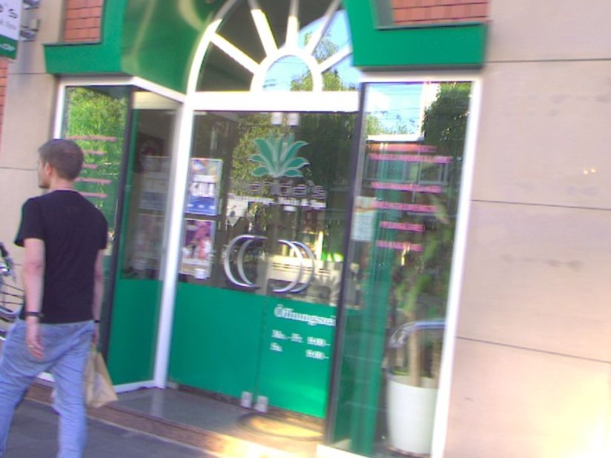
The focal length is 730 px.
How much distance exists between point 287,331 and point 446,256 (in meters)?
1.35

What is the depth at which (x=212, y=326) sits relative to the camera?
5.61 m

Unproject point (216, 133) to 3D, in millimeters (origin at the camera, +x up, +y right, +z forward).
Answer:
(1104, -1062, 9026)

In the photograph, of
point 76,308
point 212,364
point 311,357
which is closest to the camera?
point 76,308

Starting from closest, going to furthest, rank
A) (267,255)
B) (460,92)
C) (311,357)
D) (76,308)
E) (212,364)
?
(76,308)
(460,92)
(311,357)
(212,364)
(267,255)

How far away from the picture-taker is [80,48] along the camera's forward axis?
546cm

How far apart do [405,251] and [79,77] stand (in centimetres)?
282

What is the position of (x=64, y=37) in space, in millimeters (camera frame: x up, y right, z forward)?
(1407, -1843, 5817)

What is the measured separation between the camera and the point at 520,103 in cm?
385

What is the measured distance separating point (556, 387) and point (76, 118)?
13.6 ft

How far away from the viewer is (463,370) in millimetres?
3871

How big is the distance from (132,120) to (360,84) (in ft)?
6.40

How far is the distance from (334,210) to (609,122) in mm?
7198

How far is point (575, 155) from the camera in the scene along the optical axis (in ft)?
12.0

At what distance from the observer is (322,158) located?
10.4 metres

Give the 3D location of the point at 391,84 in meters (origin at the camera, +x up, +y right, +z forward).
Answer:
(0.81, 0.51, 4.31)

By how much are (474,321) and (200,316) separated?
98.8 inches

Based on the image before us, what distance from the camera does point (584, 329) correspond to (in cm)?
358

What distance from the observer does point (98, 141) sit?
231 inches

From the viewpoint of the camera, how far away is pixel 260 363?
538 centimetres

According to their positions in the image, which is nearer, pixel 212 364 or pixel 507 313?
pixel 507 313

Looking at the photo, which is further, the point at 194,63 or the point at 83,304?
the point at 194,63

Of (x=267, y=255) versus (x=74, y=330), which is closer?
(x=74, y=330)
